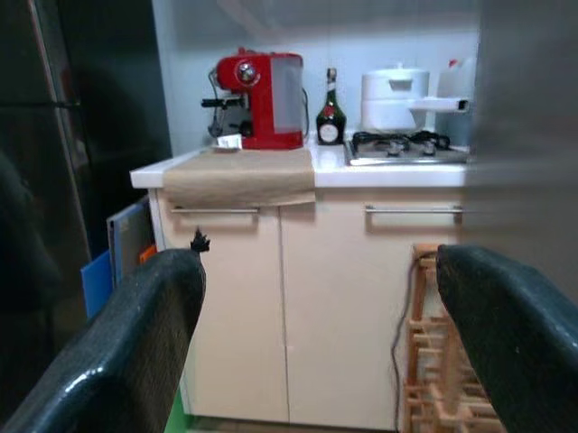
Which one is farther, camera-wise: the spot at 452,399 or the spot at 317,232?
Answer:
the spot at 317,232
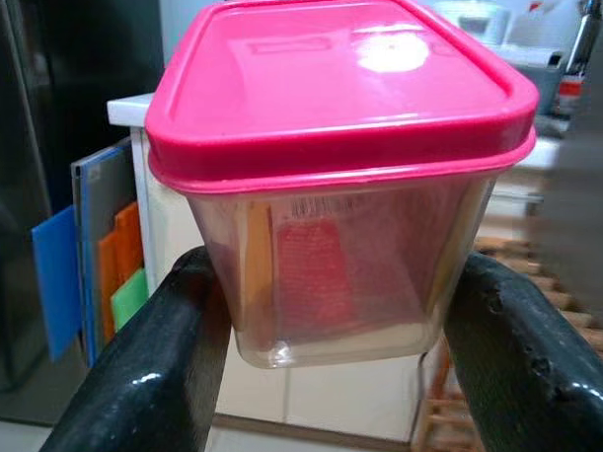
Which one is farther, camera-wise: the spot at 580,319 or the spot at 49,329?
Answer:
the spot at 49,329
